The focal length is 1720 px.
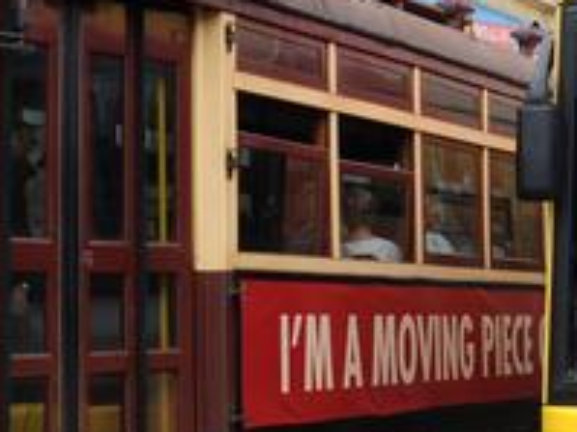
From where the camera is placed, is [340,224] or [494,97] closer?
[340,224]

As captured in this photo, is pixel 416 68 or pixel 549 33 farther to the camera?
pixel 416 68

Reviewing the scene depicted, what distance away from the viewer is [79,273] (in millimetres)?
6725

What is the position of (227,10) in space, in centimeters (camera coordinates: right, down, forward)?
(-26, -90, 749)

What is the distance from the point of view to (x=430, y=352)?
30.3 feet

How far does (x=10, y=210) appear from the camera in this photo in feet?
21.4

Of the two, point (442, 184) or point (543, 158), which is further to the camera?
point (442, 184)

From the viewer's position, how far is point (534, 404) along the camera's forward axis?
34.7 feet

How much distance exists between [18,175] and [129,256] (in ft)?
2.13

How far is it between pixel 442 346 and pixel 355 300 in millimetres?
1136

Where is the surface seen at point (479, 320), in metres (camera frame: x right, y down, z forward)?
(1.11, 0.60, 9.92)

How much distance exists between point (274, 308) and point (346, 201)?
38.5 inches

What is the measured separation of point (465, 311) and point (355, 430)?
1.66 m

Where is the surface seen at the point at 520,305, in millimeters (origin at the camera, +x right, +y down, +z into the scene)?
(1438, 557, 10605)

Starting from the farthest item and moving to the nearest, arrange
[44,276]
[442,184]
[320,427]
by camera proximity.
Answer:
[442,184], [320,427], [44,276]

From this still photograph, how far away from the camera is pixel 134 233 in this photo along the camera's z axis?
23.0 feet

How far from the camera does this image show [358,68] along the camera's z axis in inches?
339

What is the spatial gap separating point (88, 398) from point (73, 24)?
1.47 metres

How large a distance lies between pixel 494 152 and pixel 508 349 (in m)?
1.19

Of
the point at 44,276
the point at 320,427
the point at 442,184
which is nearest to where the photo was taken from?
the point at 44,276

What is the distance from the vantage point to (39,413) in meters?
6.53

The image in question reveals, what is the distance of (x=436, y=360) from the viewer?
30.5ft

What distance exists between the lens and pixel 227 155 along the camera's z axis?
7.42m
